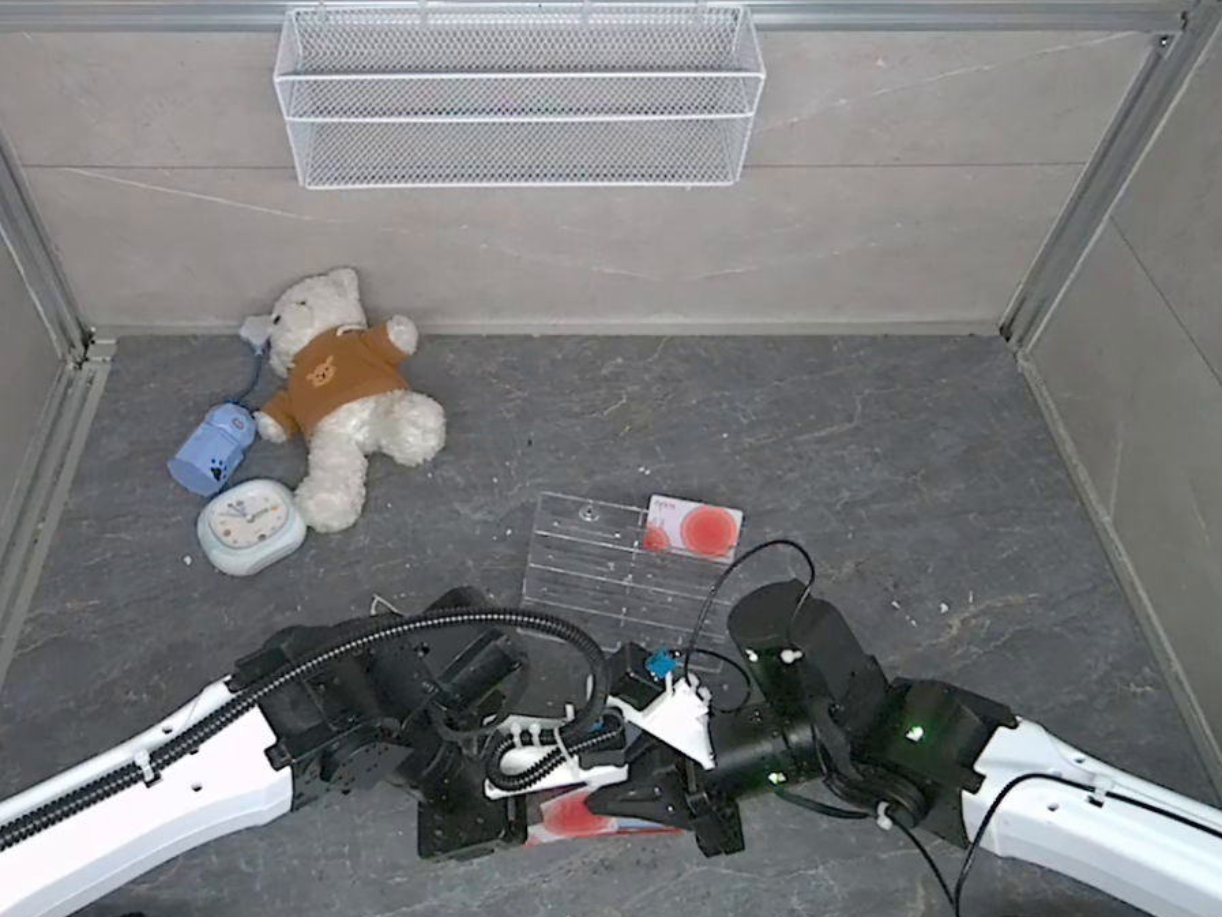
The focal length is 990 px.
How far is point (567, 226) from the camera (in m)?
1.16
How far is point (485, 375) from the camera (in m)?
1.19
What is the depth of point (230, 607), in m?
0.99
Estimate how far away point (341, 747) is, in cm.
50.7
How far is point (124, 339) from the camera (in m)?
1.24
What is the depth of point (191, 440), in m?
1.06
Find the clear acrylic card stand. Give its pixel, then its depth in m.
(589, 549), 0.969 m
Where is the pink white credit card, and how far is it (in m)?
(672, 525), 0.944 m
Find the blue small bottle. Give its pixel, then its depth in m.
(207, 459), 1.046 m
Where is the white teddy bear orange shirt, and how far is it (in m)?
(339, 395), 1.067 m
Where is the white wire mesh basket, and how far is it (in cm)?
(412, 108), 90.1 cm
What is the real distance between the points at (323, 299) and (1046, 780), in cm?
85.4
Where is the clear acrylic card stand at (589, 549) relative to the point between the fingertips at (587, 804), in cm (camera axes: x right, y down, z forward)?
2.3, -14.9, 25.7
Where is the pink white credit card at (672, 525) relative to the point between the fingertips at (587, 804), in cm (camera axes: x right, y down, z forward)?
10.0, -17.6, 23.1
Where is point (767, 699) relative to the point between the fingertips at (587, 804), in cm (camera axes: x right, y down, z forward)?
11.0, -9.6, -7.3
